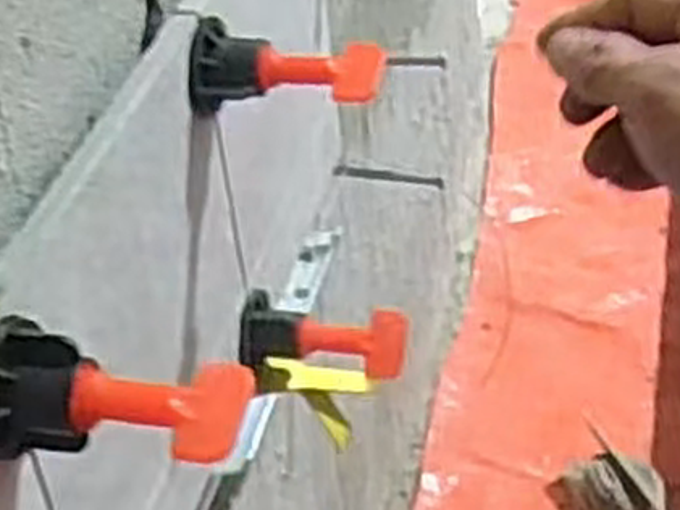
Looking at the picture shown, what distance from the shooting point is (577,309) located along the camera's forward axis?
106.9 centimetres

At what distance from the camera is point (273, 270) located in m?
0.501

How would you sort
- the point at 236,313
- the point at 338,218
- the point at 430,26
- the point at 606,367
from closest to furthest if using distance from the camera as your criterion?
the point at 236,313
the point at 338,218
the point at 430,26
the point at 606,367

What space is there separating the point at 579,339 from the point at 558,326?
2.2 centimetres

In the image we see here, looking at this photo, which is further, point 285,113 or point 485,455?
point 485,455

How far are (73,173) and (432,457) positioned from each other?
26.04 inches

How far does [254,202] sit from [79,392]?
0.194 meters

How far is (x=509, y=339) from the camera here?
3.417ft

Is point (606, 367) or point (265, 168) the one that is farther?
point (606, 367)

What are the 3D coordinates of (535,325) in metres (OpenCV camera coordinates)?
(0.163, 0.058, 1.056)

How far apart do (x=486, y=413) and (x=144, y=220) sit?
651 millimetres

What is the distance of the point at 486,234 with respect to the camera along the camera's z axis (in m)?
1.134

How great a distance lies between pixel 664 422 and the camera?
97.3 cm

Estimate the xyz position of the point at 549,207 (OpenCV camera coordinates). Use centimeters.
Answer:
(19.3, -4.4, 116.2)

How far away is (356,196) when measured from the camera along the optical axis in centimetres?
71.5

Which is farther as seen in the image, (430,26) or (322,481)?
(430,26)

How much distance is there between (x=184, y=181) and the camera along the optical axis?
392 millimetres

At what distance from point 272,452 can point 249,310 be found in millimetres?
161

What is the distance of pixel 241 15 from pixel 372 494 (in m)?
0.477

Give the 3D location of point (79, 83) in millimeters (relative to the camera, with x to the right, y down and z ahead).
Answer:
(-76, -50, 362)

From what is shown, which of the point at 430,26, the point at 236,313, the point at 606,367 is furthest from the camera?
the point at 606,367

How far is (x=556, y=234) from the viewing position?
1.137m

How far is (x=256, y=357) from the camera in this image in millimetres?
460
